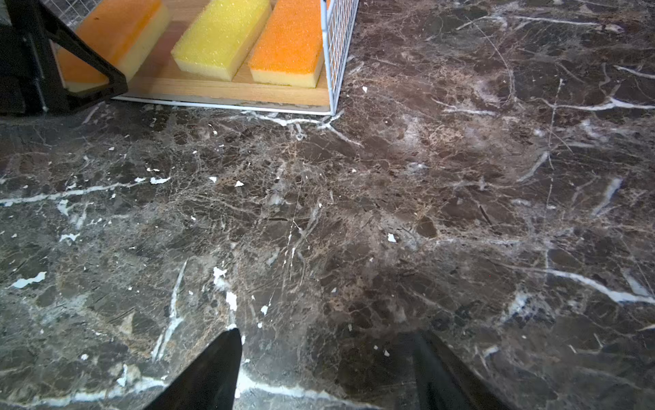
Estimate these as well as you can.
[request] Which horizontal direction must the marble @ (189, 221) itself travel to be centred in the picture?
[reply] right
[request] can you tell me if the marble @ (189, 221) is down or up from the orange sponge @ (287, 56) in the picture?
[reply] down
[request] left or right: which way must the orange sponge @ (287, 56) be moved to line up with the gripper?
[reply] right
